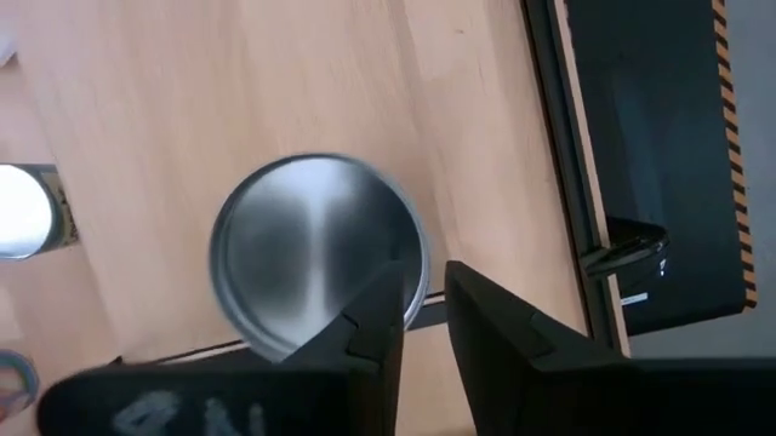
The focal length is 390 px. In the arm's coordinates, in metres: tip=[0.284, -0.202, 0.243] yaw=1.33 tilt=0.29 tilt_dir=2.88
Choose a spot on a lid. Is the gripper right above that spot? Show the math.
Lid: pixel (26, 204)
Going straight down, the gripper lands at: (420, 275)
Gap right in the picture ≈ -0.251 m
Gap up in the picture ≈ 0.017 m
Picture right, in the arm's axes = (cos(yaw), sin(yaw)) = (cos(1.33), sin(1.33)) = (0.238, 0.971)
Picture up, in the arm's axes = (-sin(yaw), cos(yaw)) = (-0.971, 0.238)
Move = gap right · picture right + gap up · picture up = -0.251 · (0.238, 0.971) + 0.017 · (-0.971, 0.238) = (-0.076, -0.240) m
Goal = tip + move = (0.284, -0.202) + (-0.076, -0.240) = (0.208, -0.442) m
Length of the move = √((-0.076)² + (-0.240)²) = 0.252 m
Lined up (within 0.02 m)? 0.252 ≥ 0.02, so no
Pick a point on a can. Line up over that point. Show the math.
Can: pixel (39, 230)
Going straight down, the gripper lands at: (420, 275)
Gap right in the picture ≈ -0.245 m
Gap up in the picture ≈ -0.001 m
Picture right, in the arm's axes = (cos(yaw), sin(yaw)) = (cos(1.33), sin(1.33)) = (0.238, 0.971)
Picture up, in the arm's axes = (-sin(yaw), cos(yaw)) = (-0.971, 0.238)
Move = gap right · picture right + gap up · picture up = -0.245 · (0.238, 0.971) + (-0.001) · (-0.971, 0.238) = (-0.057, -0.238) m
Goal = tip + move = (0.284, -0.202) + (-0.057, -0.238) = (0.227, -0.440) m
Length of the move = √((-0.057)² + (-0.238)²) = 0.245 m
Lined up to begin with (within 0.02 m)? 0.245 ≥ 0.02, so no
